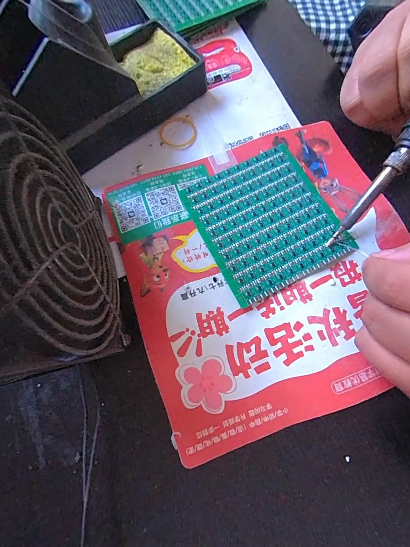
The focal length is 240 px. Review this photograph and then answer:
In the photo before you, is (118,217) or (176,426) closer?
(176,426)

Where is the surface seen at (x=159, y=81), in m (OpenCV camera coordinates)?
(-0.037, -0.159, 0.196)

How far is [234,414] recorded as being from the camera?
0.148 metres

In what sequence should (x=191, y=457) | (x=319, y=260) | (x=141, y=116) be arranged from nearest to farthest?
1. (x=191, y=457)
2. (x=319, y=260)
3. (x=141, y=116)

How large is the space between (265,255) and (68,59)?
0.171m

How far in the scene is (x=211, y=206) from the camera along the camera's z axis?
180mm

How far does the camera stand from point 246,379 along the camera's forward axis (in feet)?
0.499

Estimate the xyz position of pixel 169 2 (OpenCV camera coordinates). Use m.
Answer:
(-0.034, -0.262, 0.230)

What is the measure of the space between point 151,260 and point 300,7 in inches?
26.60

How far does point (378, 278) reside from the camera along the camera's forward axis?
0.113 m

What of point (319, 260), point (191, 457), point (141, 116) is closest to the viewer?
point (191, 457)

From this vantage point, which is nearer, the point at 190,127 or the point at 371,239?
the point at 371,239

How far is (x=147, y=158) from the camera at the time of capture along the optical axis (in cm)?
19.9

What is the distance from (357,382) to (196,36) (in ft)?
1.061

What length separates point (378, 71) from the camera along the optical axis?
0.138 metres

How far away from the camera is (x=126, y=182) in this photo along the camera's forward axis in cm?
18.8

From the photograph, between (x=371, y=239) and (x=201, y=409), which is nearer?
(x=201, y=409)

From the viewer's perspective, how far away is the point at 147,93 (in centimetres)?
19.6

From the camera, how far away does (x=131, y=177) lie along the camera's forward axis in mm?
192

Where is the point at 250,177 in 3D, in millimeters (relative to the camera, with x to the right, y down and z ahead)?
(35, -75, 185)

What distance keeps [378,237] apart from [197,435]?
0.181m

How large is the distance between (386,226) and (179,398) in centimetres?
18.5

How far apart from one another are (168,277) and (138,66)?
181mm
